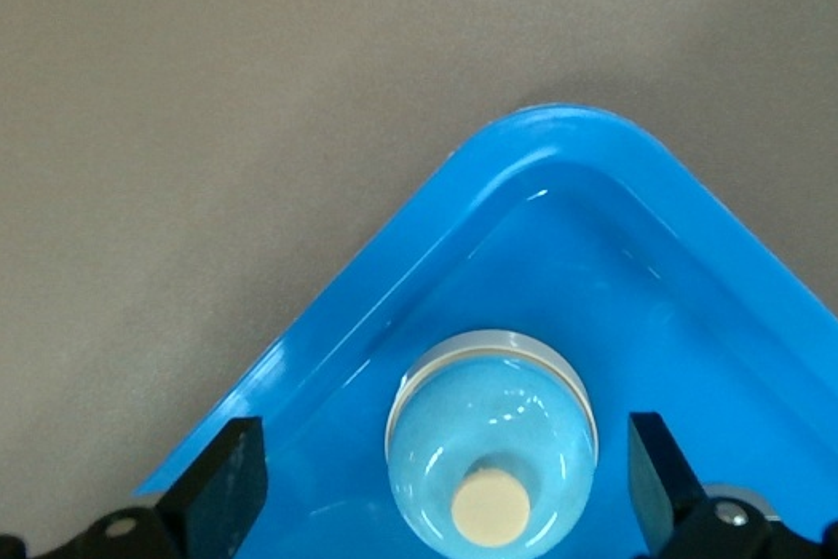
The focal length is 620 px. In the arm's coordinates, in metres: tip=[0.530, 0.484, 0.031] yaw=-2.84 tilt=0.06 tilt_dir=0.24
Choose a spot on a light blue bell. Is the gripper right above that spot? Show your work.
Light blue bell: pixel (492, 455)
Where the gripper would land: (446, 425)
Gap right in the image ≈ 0.012 m
Gap up in the image ≈ -0.005 m
Image right, in the arm's axes = (cos(yaw), sin(yaw)) = (cos(-2.84), sin(-2.84)) = (-0.955, -0.297)
Image up, in the arm's axes = (-sin(yaw), cos(yaw)) = (0.297, -0.955)
Move = gap right × image right + gap up × image up = 0.012 × (-0.955, -0.297) + (-0.005) × (0.297, -0.955) = (-0.013, 0.001) m
Goal = tip + move = (0.530, 0.484) + (-0.013, 0.001) = (0.517, 0.485) m
Length of the move = √((-0.013)² + 0.001²) = 0.013 m
Lined up (within 0.02 m)? 0.013 < 0.02, so yes
